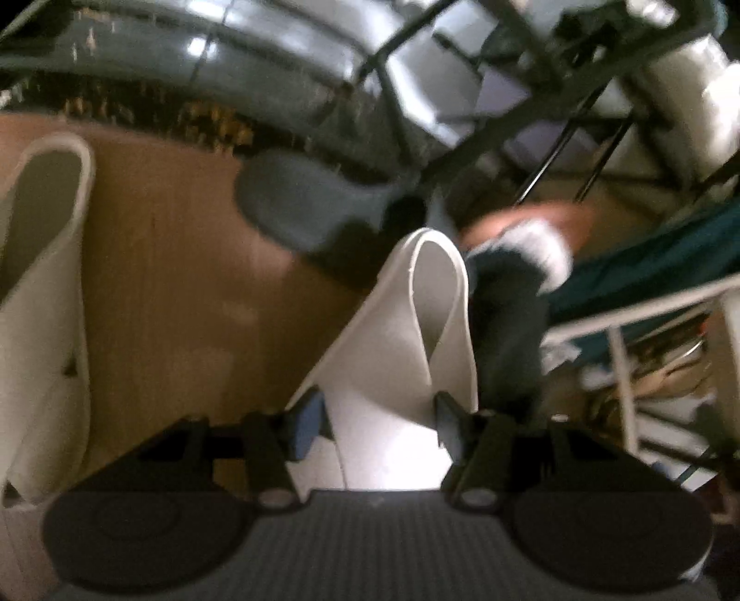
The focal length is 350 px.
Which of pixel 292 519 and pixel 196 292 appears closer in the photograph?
pixel 292 519

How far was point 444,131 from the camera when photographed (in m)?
0.647

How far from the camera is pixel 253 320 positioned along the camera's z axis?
9.32 inches

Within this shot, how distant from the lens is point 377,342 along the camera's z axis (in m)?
0.151

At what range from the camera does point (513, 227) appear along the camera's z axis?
1.330ft

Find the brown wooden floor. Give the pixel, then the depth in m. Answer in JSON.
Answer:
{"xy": [175, 286], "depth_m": 0.202}

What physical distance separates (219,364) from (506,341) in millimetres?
263

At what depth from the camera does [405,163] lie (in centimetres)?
36.1

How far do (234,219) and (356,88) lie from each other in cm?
36.3

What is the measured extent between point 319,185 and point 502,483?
27.6 centimetres

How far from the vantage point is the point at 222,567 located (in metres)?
0.038

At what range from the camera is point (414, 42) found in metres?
0.856

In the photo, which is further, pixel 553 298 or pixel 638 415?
pixel 638 415

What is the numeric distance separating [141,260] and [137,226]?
0.027 meters

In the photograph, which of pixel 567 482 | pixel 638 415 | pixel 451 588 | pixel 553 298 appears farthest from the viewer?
pixel 638 415

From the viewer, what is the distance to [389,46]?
1.390ft

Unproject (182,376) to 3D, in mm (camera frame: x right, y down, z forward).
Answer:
(-121, 38, 190)

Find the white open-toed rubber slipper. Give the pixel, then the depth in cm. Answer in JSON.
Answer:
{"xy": [406, 343], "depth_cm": 15.0}

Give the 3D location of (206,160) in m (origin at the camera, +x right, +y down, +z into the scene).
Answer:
(-0.143, -0.132, 0.244)
